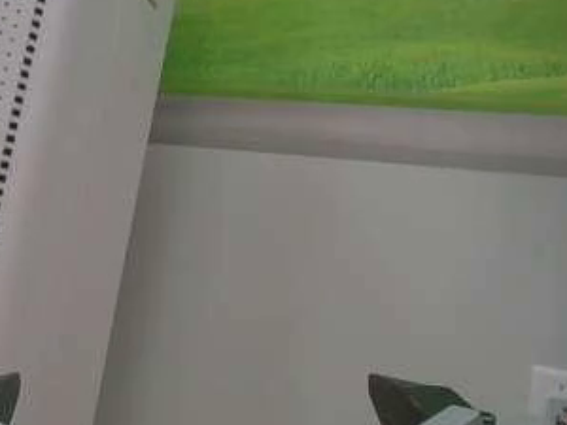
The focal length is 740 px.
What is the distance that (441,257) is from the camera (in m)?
1.079

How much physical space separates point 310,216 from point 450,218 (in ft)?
0.643

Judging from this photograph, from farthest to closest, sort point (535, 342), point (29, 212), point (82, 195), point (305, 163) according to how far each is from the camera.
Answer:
point (305, 163) → point (535, 342) → point (82, 195) → point (29, 212)

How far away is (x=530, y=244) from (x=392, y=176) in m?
0.205

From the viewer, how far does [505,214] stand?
1073 mm

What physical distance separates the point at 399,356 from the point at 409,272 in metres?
0.117

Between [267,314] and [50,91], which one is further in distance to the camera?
[267,314]

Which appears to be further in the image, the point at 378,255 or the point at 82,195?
the point at 378,255

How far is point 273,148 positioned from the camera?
1.164m

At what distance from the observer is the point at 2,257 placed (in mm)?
710

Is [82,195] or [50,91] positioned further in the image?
[82,195]

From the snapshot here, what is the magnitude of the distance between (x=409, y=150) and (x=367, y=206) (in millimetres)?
101

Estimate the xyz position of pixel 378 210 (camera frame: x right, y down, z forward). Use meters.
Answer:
(0.134, -0.002, 1.110)

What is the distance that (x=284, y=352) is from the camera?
1.102m

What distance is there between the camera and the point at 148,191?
1.195m

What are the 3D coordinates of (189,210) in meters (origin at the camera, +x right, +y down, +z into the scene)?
(-0.150, -0.002, 1.176)

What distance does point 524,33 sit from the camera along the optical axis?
1.116 metres

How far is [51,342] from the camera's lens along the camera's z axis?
80.0 centimetres

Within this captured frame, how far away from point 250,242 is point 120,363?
0.283 m

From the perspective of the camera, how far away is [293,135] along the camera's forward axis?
116.2cm

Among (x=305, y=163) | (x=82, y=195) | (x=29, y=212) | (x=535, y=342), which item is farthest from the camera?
(x=305, y=163)

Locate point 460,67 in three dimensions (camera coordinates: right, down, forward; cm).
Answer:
(25.0, -21.0, 112.6)

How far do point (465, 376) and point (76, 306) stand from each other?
1.741 feet
